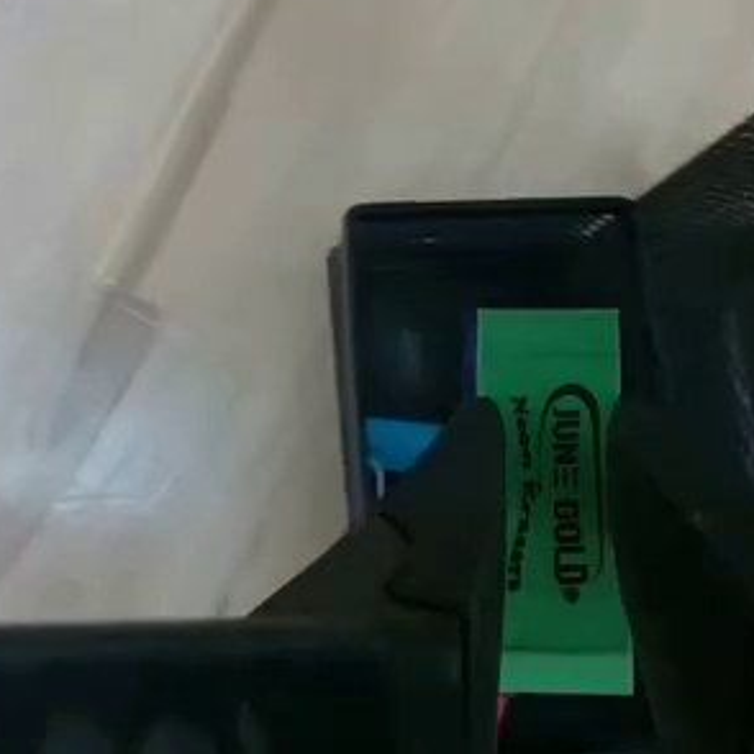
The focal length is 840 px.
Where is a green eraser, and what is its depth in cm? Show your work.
Pixel: (544, 350)
Edge pixels: (545, 311), (560, 690)
Apparent size = √((560 − 545)² + (690 − 311)²) = 379 px
Physical size ≈ 4.6 cm
Distance from the camera = focal length × physical size / apparent size = 840 × 4.6 / 379 = 10.2 cm
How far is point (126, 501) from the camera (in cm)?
15.2
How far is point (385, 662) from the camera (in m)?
0.034
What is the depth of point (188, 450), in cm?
15.7
